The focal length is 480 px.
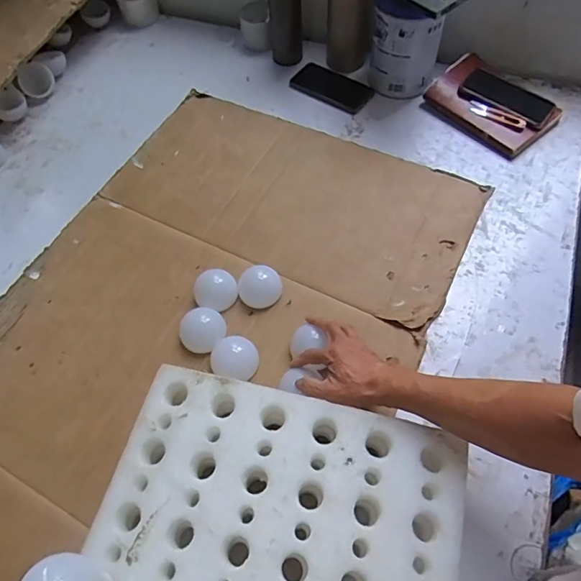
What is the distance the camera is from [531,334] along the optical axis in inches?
26.52

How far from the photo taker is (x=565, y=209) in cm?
78.2

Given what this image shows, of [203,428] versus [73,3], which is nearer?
[203,428]

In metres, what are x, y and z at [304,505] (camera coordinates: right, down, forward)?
(0.015, 0.228, 0.505)

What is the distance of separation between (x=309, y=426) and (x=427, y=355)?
21.7 cm

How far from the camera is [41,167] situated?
2.877 ft

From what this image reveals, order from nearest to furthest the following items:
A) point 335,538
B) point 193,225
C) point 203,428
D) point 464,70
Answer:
point 335,538 < point 203,428 < point 193,225 < point 464,70

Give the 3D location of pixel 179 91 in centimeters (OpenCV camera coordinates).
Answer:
(-22.7, -40.6, 97.2)

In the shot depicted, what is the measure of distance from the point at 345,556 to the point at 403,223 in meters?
0.491

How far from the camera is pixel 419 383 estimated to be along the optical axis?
52.4 cm

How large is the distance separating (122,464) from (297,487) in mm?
198

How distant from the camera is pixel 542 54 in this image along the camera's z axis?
35.52 inches

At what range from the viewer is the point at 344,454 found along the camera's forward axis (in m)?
0.527

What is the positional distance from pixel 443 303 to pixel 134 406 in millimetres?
461

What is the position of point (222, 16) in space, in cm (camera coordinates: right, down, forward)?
(-15.3, -61.7, 107.4)

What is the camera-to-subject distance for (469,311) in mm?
697

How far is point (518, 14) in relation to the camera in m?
0.840

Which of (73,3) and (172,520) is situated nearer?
(172,520)

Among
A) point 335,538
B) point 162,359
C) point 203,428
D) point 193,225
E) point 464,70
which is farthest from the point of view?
point 464,70

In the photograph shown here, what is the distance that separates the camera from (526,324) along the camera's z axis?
26.89 inches

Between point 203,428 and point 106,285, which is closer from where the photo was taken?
point 203,428

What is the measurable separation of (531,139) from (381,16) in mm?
339

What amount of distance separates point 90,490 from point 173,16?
3.358 ft
